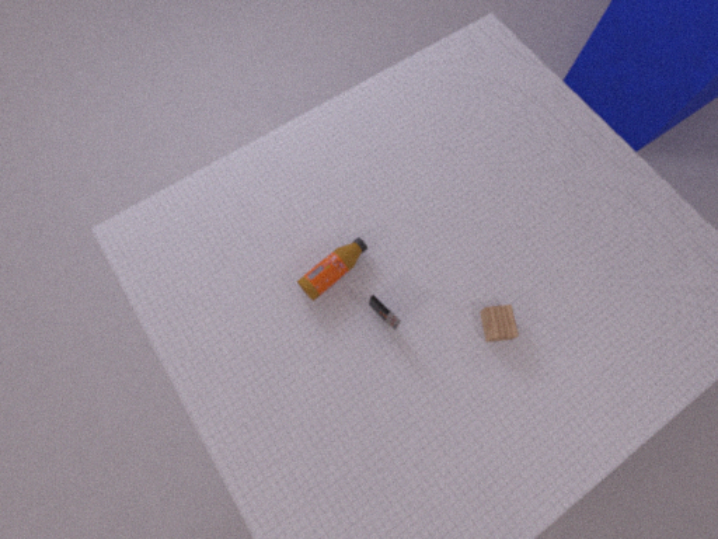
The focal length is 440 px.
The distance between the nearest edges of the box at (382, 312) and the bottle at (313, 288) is 70 millimeters.
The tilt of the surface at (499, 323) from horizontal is 0°.
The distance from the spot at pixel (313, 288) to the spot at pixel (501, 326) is 346 millimeters.
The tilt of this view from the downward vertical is 19°.
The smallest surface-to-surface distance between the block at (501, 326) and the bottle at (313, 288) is 244 millimeters.
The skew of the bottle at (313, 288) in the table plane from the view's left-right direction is 42°.
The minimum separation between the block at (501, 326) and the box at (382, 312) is 159 millimeters.
